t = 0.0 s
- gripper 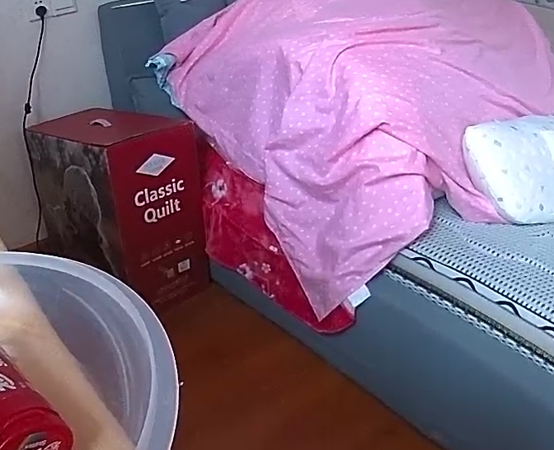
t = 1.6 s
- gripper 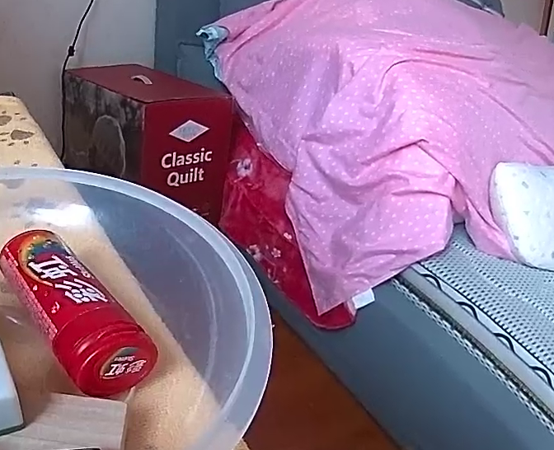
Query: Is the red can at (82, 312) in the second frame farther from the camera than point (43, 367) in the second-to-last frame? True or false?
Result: False
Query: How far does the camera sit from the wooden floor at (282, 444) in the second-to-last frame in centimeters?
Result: 100.7 cm
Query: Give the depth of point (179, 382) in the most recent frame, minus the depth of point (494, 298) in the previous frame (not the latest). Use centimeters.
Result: -67.4 cm
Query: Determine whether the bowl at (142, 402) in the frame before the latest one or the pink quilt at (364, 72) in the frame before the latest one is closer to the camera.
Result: The bowl
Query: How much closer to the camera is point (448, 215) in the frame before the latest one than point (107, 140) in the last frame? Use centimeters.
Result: 22.9 cm
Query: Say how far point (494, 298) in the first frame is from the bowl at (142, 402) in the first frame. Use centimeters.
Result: 83.5 cm
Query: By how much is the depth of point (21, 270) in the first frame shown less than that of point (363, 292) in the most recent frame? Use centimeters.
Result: 85.1 cm
